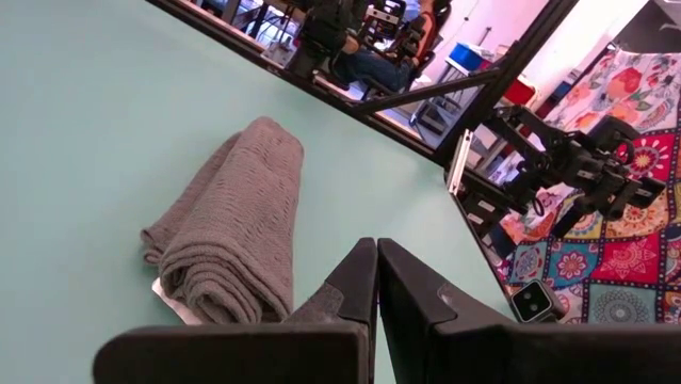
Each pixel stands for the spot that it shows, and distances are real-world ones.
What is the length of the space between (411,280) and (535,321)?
43.8cm

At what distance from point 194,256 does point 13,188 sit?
13.1 centimetres

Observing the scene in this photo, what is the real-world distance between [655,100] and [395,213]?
5.418 ft

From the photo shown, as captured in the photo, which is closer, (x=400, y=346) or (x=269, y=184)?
(x=400, y=346)

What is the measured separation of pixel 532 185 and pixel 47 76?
936mm

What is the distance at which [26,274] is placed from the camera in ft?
0.62

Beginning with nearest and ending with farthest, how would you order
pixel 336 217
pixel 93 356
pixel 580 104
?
pixel 93 356 → pixel 336 217 → pixel 580 104

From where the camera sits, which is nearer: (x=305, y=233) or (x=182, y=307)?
(x=182, y=307)

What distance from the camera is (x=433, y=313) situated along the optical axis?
0.06 metres

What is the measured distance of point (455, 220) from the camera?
618mm

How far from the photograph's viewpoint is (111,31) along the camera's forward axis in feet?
1.48

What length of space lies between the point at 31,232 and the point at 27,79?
7.03 inches

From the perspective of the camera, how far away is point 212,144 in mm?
379

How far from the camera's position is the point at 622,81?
164.2cm

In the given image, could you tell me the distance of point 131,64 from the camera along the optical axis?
416 millimetres

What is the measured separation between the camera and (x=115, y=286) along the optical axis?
0.21 metres

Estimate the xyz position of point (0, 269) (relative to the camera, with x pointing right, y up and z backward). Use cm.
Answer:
(-18.2, -4.1, -18.4)

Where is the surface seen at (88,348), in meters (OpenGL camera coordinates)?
(-0.131, -0.081, -0.178)

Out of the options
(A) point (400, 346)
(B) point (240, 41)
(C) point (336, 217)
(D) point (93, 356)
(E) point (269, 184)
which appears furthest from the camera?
(B) point (240, 41)

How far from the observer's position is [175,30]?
0.58 meters

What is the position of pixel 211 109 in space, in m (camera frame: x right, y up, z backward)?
(-0.164, 0.105, -0.440)

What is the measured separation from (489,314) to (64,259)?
240mm

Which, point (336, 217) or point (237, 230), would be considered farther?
point (336, 217)
